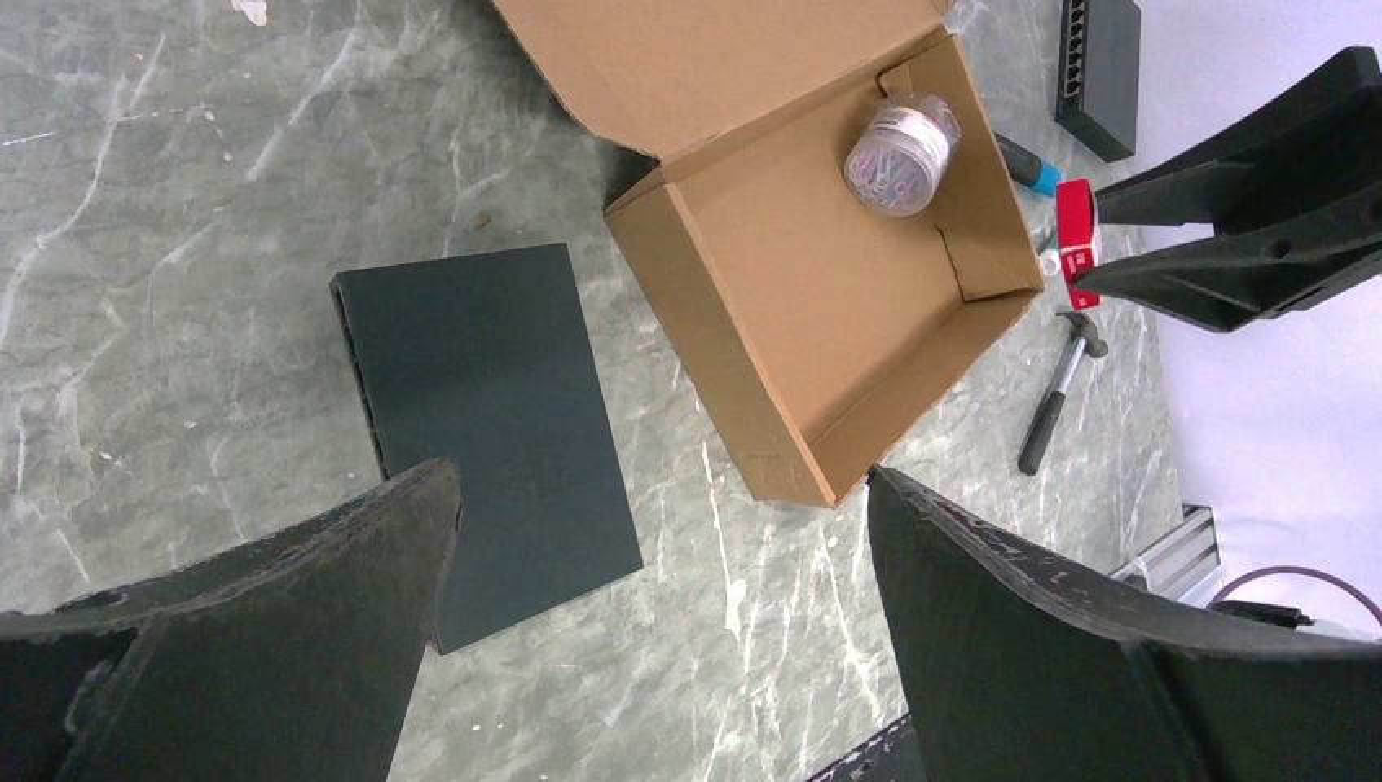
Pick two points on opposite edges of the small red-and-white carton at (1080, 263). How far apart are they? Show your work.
True size ≈ 6.4 cm
Endpoints: (1073, 181), (1085, 308)
Size in pixels = √((1085 - 1073)² + (308 - 181)²) = 128 px
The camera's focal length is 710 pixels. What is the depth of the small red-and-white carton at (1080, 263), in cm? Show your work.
Distance = focal length × true size / size in pixels = 710 × 6.4 / 128 = 35.5 cm
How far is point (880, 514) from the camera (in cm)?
13.8
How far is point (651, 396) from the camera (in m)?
0.38
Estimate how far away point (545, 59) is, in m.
0.27
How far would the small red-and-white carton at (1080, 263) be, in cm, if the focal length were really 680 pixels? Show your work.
Distance = focal length × true size / size in pixels = 680 × 6.4 / 128 = 34.0 cm
